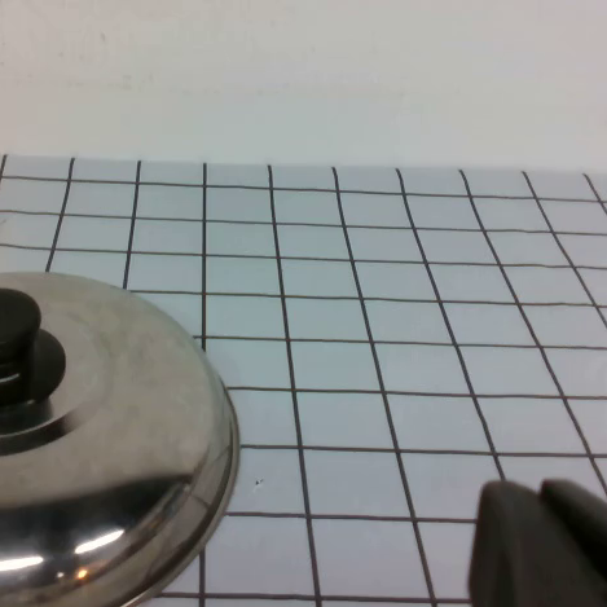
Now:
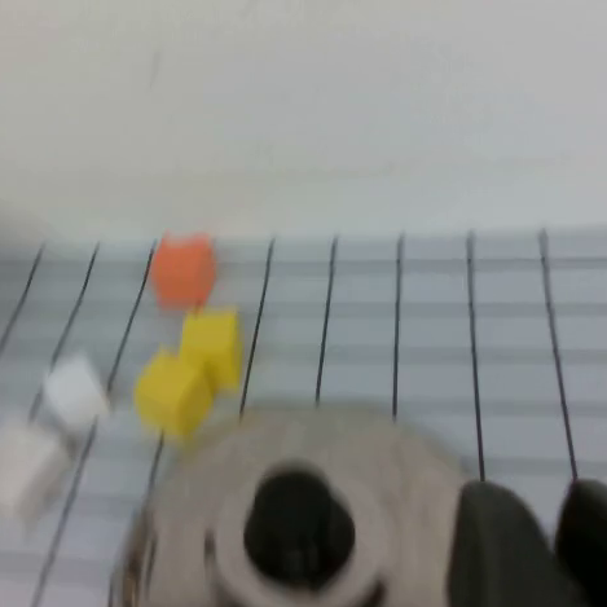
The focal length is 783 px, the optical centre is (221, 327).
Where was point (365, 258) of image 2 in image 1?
[104, 174]
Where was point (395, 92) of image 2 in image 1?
out of view
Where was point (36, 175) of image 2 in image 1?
out of view
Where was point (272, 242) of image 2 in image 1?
[5, 157]
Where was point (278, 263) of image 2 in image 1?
[11, 176]
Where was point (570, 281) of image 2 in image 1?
[292, 203]
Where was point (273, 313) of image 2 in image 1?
[3, 214]
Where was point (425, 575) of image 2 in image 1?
[137, 407]
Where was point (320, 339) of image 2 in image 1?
[51, 237]
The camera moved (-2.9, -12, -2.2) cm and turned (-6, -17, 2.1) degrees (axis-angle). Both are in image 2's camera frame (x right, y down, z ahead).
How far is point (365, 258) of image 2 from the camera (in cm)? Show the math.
Same point in image 1: (104, 174)
Lens distortion: small
Without the rotation = (104, 174) rotated by (6, 17, -2.1) degrees = (331, 87)
Disparity in y = 87 - 258 = -171 px
Pixels from centre = 87 - 327 = -240 px
Depth = (focal length · move down - pixels from centre · move ahead) / disparity = (783 · (-12) - (-240) · (-2.2)) / (-171) = (-9396 - 528) / (-171) = -9924 / (-171) = 58.0 cm
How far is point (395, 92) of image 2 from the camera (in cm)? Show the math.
Same point in image 1: out of view, so can't triangulate
Depth by eye ≈ 50.4 cm
